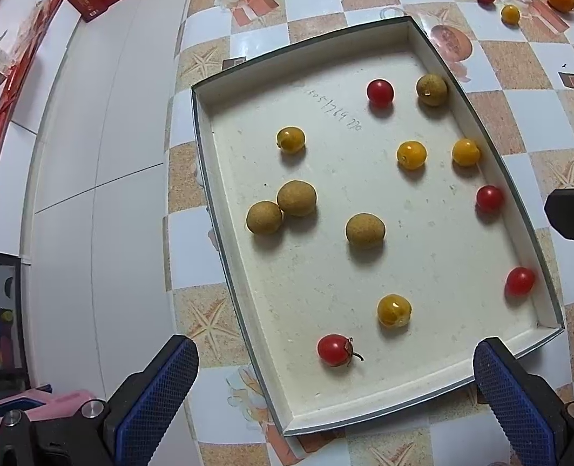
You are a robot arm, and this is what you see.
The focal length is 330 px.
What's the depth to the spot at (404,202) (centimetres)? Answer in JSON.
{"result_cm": 23.5}
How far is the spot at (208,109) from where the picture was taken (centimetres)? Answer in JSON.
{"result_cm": 29.5}
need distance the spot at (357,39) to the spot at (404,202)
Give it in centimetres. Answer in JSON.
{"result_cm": 15.7}
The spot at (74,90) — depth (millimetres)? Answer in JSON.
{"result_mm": 1266}
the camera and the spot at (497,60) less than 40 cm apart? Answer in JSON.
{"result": true}
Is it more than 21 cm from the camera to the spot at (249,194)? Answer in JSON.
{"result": true}
